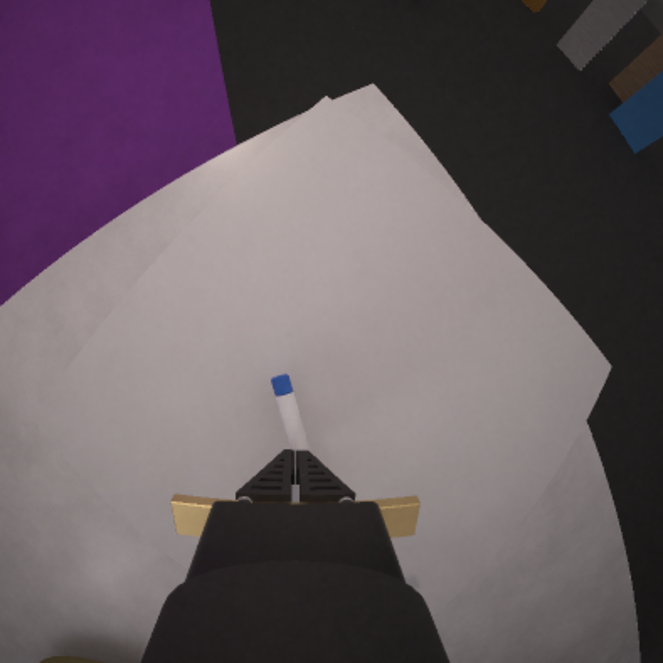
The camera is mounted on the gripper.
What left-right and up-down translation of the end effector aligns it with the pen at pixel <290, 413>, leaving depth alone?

0.003m to the left and 0.020m up

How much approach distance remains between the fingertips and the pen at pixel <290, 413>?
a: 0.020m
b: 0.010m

b

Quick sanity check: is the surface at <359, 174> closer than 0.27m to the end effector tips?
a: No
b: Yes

b

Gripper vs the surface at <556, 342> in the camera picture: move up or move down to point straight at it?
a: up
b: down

a

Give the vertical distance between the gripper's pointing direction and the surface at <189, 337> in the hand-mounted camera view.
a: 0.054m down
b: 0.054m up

b

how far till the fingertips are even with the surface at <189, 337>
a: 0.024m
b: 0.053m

a

